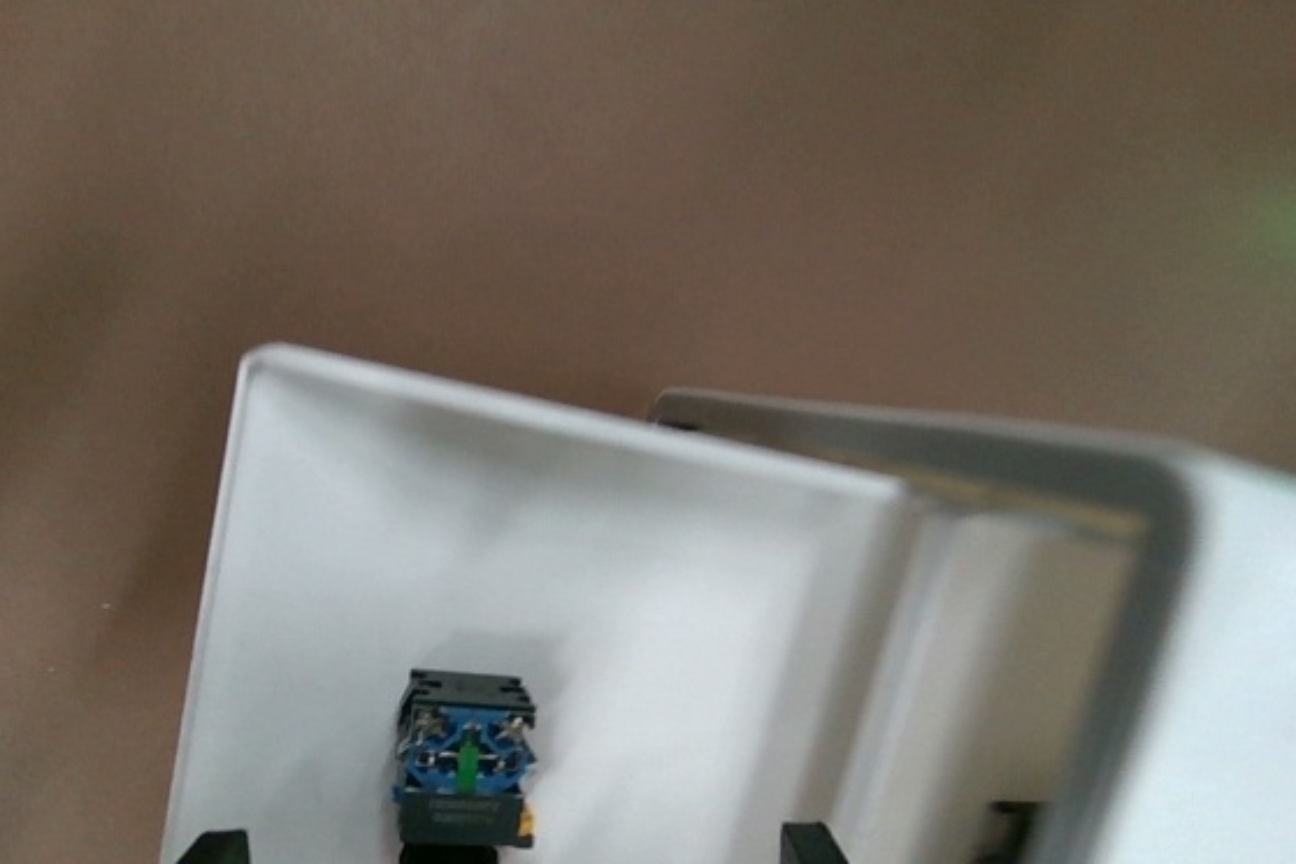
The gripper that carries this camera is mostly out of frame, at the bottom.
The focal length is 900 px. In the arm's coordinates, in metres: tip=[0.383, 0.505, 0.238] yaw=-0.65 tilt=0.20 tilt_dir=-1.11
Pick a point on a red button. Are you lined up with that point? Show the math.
Red button: pixel (458, 825)
Spot straight below the gripper: (484, 700)
Offset right in the image ~ -0.008 m
Offset up in the image ~ -0.031 m
Image right, in the arm's axes = (cos(yaw), sin(yaw)) = (cos(-0.65), sin(-0.65)) = (0.796, -0.605)
Image up, in the arm's axes = (-sin(yaw), cos(yaw)) = (0.605, 0.796)
Move = offset right * image right + offset up * image up = -0.008 * (0.796, -0.605) + (-0.031) * (0.605, 0.796) = (-0.025, -0.020) m
New position = tip + move = (0.383, 0.505) + (-0.025, -0.020) = (0.358, 0.485) m
Distance to move = sqrt((-0.025)**2 + (-0.020)**2) = 0.032 m
Lined up (within 0.02 m)? 0.032 >= 0.02, so no
